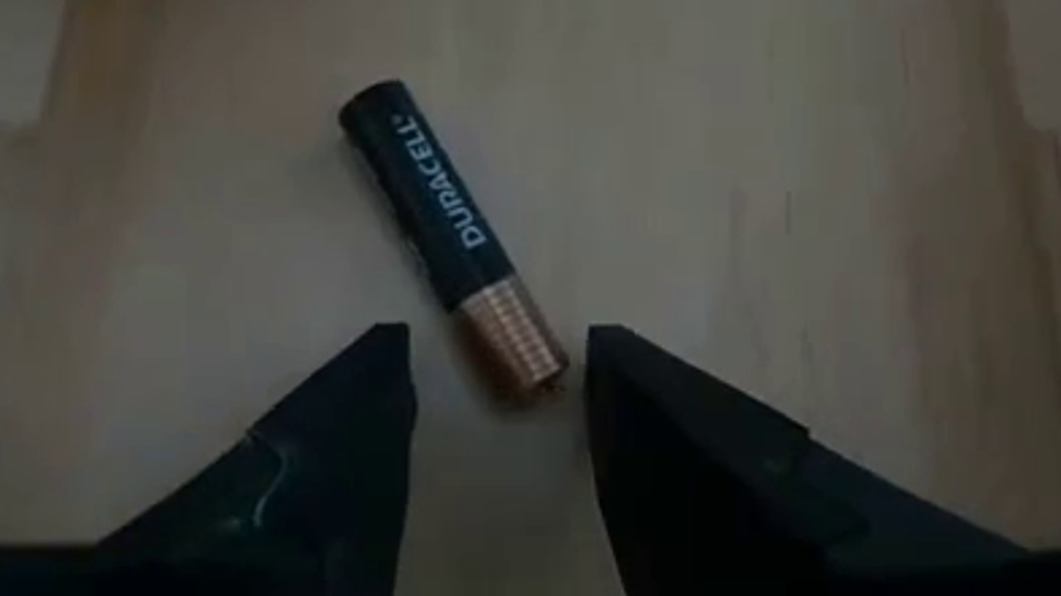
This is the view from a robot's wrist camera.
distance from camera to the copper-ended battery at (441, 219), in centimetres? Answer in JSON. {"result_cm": 10.8}
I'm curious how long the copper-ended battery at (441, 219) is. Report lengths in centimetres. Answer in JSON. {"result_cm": 4.3}
